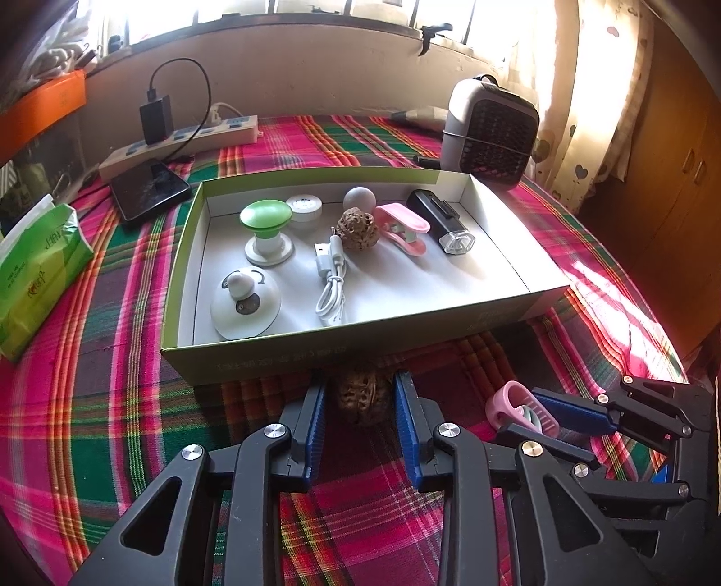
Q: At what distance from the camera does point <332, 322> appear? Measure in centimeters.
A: The distance from the camera to point <332, 322> is 14.8 cm.
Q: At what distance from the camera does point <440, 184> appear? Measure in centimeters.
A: The depth of point <440, 184> is 23.4 cm.
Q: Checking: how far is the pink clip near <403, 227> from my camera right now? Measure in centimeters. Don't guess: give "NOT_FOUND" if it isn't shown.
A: Relative to the camera, the pink clip near <403, 227> sits at a depth of 19.1 cm.
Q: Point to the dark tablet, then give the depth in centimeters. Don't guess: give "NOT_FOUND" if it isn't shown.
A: <151, 189>, 20.8 cm
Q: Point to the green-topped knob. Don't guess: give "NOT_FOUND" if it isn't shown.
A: <265, 218>
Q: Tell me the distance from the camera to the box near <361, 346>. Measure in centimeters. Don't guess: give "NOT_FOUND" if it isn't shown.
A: The distance between the lens and the box near <361, 346> is 12.7 cm.
